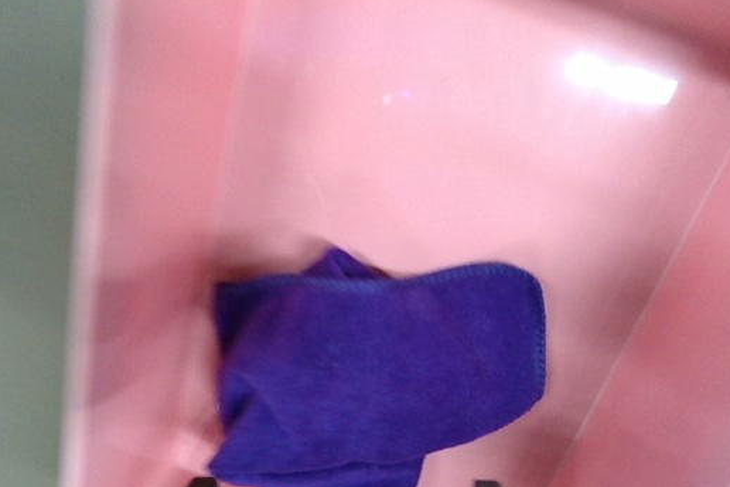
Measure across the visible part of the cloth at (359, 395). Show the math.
Physical size ~ 15.9 cm
Opposite edges: (218, 383), (528, 411)
Size in pixels = sqrt((528 - 218)**2 + (411 - 383)**2) = 311 px
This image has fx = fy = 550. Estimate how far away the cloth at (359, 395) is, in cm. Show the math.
Depth = focal length * physical size / size in pixels = 550 * 15.9 / 311 = 28.1 cm
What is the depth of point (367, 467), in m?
0.29
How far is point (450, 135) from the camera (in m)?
0.25
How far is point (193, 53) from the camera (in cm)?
19.2
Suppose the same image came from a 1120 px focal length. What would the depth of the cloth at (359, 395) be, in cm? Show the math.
Depth = focal length * physical size / size in pixels = 1120 * 15.9 / 311 = 57.3 cm
